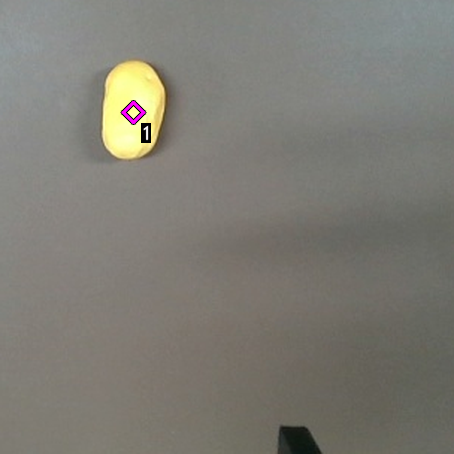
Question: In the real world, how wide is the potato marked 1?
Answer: 5.8cm

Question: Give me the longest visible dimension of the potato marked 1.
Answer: 9.0cm

